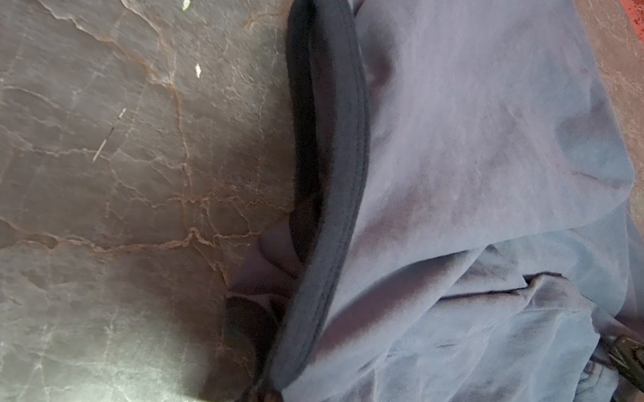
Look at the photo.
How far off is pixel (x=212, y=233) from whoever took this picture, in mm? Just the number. 157
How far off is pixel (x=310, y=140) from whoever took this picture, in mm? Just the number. 191
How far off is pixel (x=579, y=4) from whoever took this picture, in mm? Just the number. 422
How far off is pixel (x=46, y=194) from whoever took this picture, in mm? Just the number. 117
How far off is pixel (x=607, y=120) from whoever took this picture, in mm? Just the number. 331
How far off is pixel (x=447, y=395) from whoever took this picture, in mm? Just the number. 226
